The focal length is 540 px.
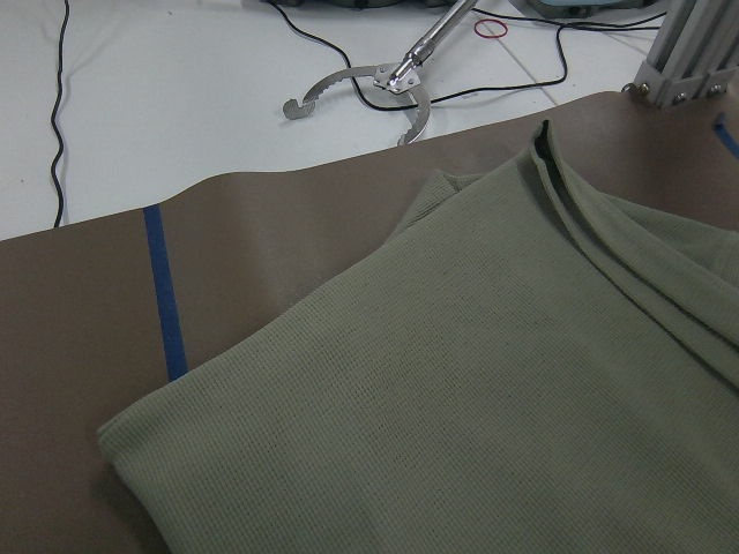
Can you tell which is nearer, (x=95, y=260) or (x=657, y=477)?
(x=657, y=477)

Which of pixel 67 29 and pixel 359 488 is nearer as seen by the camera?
pixel 359 488

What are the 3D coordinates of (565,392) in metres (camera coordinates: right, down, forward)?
(0.098, 0.057, 0.270)

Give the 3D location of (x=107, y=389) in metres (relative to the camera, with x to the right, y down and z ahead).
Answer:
(-0.133, 0.056, 0.273)

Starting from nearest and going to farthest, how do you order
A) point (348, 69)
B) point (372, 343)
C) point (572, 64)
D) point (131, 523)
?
point (131, 523)
point (372, 343)
point (348, 69)
point (572, 64)

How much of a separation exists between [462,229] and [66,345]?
9.20 inches

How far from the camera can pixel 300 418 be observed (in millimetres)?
263

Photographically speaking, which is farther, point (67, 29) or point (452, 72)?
point (67, 29)

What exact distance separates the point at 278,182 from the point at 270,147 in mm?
197

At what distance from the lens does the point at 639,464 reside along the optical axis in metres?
0.250

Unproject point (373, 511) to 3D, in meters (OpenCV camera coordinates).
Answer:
(0.002, 0.103, 0.238)

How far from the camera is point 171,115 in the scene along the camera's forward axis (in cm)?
56.5

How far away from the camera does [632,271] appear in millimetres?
316

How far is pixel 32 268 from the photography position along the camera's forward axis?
0.317 metres

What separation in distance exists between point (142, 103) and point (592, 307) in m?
0.504

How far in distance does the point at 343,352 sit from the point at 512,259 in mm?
117

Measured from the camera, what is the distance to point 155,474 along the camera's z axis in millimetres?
247

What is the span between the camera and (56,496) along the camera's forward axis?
0.242 metres

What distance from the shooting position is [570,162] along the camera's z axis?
0.373 m

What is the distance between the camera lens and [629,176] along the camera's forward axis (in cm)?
36.4

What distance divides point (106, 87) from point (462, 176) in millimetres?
445

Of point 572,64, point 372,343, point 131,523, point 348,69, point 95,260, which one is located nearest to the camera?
point 131,523

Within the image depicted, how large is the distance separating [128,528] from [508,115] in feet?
1.667
